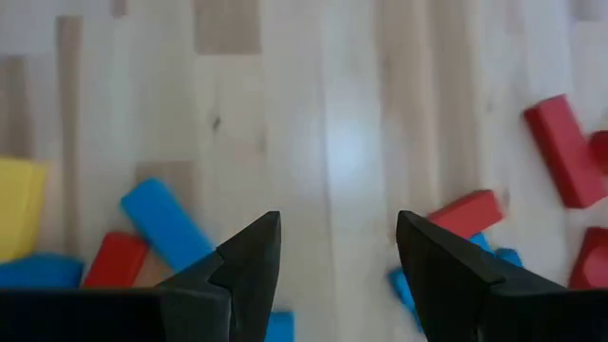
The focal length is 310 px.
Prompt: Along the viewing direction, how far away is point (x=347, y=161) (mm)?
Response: About 228 millimeters from the camera.

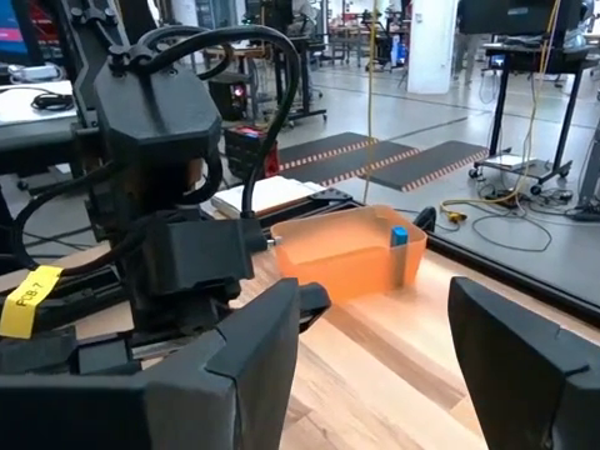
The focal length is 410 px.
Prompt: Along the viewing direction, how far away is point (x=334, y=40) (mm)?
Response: About 5903 millimeters from the camera.

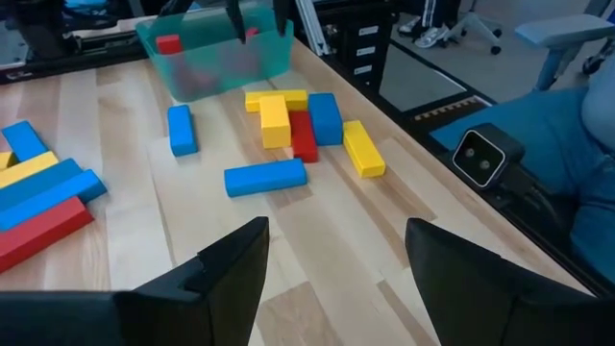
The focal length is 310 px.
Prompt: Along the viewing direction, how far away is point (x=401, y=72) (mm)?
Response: About 2093 millimeters from the camera.

